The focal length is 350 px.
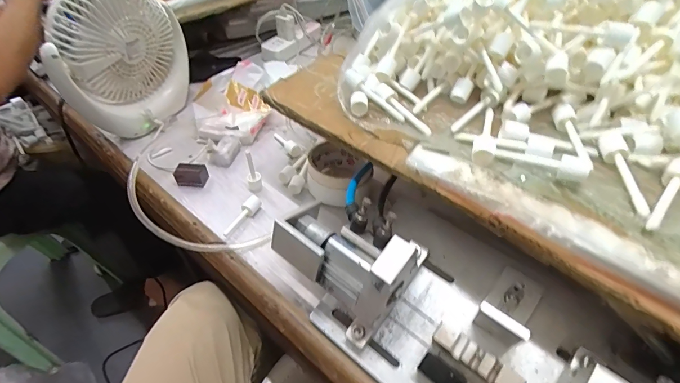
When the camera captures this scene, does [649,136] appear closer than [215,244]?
Yes

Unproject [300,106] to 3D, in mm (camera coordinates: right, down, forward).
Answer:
(-45, -97, 399)

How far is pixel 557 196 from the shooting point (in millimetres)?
279

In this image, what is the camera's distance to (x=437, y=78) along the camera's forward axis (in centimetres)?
38.9

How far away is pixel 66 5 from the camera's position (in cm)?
42.6

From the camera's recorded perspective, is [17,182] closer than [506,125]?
No

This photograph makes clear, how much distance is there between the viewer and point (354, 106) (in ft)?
1.204

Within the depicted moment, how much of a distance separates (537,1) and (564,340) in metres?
0.309

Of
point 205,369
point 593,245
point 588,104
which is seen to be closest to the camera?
point 593,245

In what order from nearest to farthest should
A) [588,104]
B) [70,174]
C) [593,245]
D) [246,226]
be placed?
[593,245]
[588,104]
[246,226]
[70,174]

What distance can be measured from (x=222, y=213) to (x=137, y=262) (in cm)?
85.8

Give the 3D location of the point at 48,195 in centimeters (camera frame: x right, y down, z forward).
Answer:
(-63.2, 0.9, 75.9)

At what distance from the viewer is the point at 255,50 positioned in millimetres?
783

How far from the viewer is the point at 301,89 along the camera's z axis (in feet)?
1.367

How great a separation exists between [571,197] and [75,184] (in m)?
0.911

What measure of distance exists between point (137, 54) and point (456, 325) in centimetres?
56.0

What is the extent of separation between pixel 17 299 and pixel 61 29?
97.4 centimetres

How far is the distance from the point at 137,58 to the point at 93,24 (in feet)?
0.269

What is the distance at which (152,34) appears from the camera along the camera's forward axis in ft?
1.688

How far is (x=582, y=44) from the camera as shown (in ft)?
1.089

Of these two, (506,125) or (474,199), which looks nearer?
(474,199)

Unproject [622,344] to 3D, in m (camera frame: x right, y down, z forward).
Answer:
(0.225, 0.122, 0.279)

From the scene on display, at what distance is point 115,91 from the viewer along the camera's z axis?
53.6 centimetres
